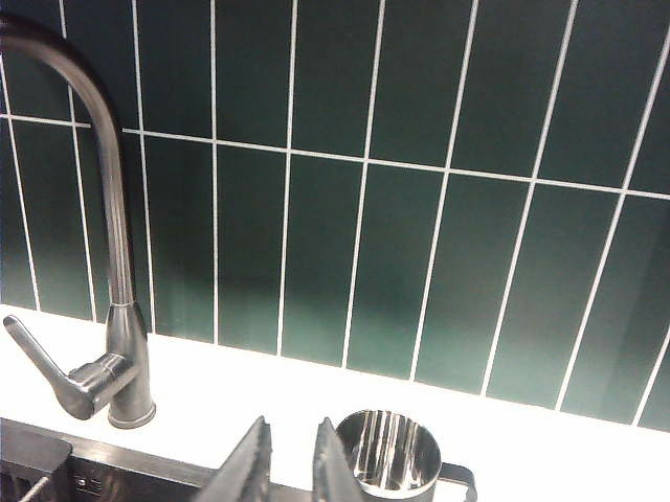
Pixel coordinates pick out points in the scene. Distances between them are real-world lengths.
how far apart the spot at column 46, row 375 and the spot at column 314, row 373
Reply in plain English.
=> Roughly 26.2 cm in a straight line.
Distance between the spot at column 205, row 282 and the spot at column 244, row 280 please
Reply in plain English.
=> ~4.7 cm
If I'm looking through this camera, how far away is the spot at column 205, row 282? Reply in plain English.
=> It's 53.4 cm away.
